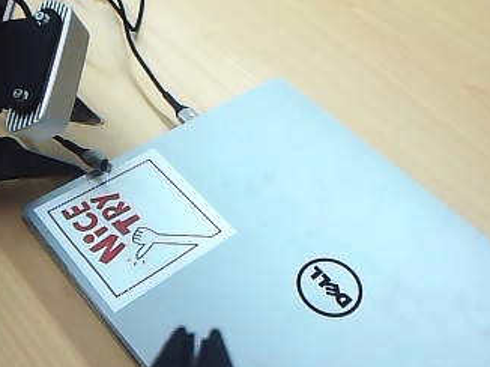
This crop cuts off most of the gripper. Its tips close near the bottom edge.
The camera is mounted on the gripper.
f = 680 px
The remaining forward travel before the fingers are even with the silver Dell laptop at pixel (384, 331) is 20.5 cm.
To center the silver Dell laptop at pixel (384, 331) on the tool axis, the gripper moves 7.4 cm right and 24.3 cm down.
